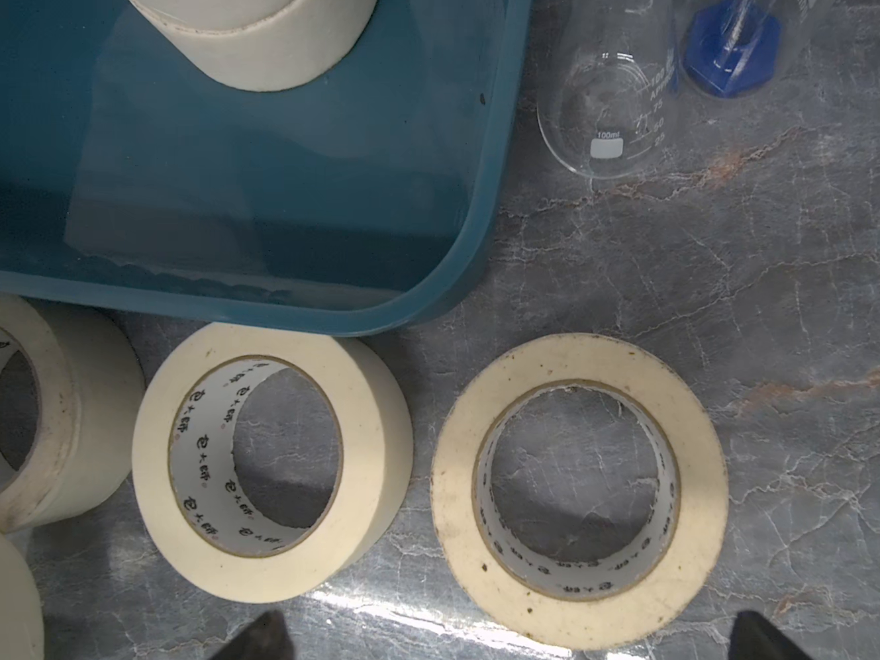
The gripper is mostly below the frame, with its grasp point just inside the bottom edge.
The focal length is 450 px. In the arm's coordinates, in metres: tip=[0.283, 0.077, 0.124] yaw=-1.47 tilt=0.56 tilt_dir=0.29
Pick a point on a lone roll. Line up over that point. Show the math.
Lone roll: at (579, 489)
Going straight down, the gripper lands at: (535, 520)
Offset right in the image ~ 0.020 m
Offset up in the image ~ 0.013 m
Image right, in the arm's axes = (cos(yaw), sin(yaw)) = (cos(-1.47), sin(-1.47)) = (0.101, -0.995)
Image up, in the arm's axes = (-sin(yaw), cos(yaw)) = (0.995, 0.101)
Move = offset right * image right + offset up * image up = 0.020 * (0.101, -0.995) + 0.013 * (0.995, 0.101) = (0.015, -0.019) m
Target = tip + move = (0.283, 0.077) + (0.015, -0.019) = (0.298, 0.058) m
Distance to move = sqrt(0.015**2 + (-0.019)**2) = 0.024 m
Lined up before moving (within 0.02 m)? 0.024 >= 0.02, so no
